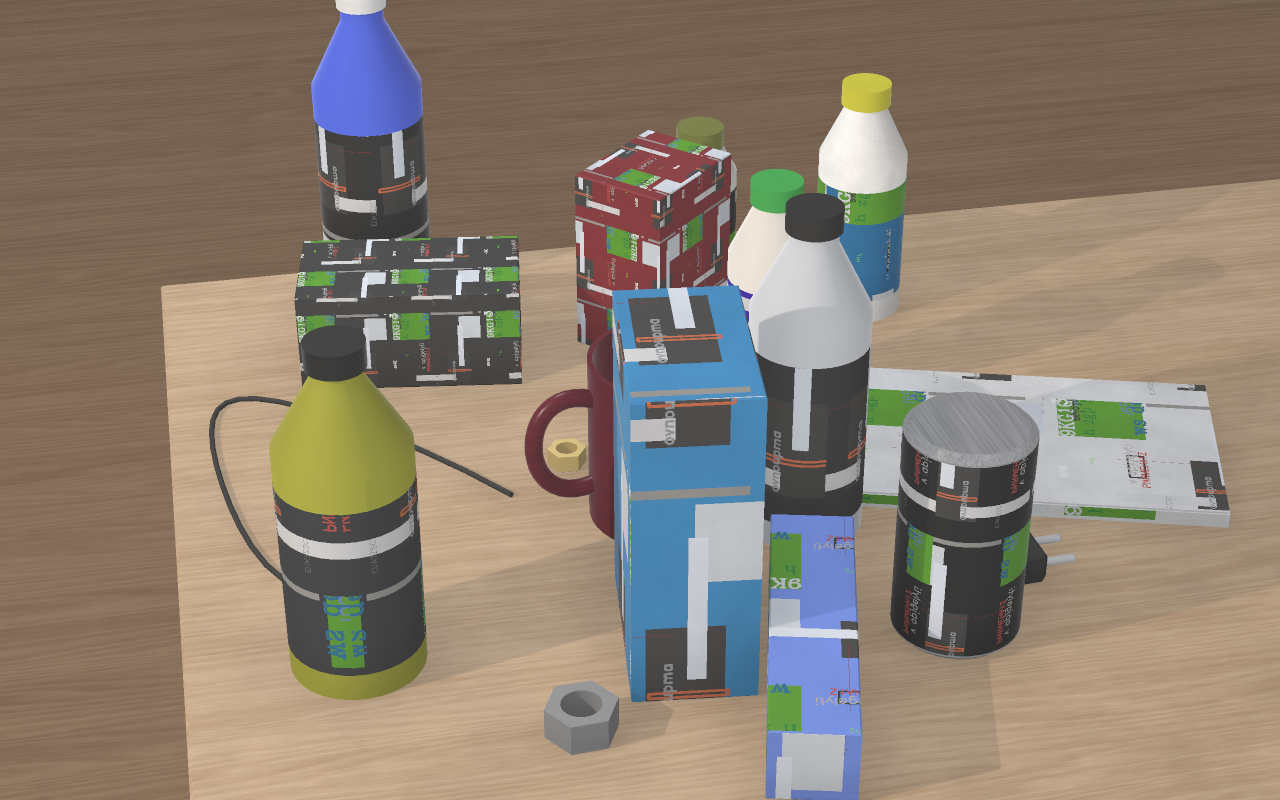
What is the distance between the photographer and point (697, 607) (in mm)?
1106

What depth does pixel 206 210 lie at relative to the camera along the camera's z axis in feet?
11.473

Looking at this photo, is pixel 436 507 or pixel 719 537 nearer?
pixel 719 537

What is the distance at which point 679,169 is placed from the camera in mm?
1382

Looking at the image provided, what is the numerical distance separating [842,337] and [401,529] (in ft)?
0.814

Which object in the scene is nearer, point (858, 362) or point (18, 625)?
point (858, 362)

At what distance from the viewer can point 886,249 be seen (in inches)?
56.48

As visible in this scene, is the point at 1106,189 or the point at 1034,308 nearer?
the point at 1034,308

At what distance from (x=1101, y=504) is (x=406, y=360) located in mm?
416

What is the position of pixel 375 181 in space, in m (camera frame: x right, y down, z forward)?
(-0.162, -0.134, 1.418)

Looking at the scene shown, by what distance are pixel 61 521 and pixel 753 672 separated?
1818 mm

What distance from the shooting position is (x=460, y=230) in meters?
3.439

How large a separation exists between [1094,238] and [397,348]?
49.0 cm

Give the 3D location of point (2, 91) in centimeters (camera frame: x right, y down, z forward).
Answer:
(-106.8, -51.7, 387.8)

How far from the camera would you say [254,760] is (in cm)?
109.7

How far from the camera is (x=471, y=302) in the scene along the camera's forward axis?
4.468 ft

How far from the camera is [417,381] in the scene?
138.8 centimetres
